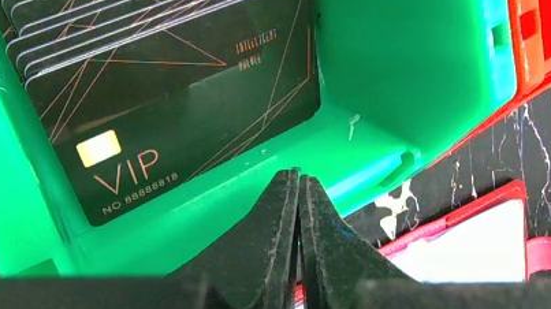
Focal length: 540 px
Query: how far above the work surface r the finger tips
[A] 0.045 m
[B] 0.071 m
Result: A
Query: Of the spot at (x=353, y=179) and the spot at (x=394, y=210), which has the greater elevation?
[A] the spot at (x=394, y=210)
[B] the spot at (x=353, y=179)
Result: B
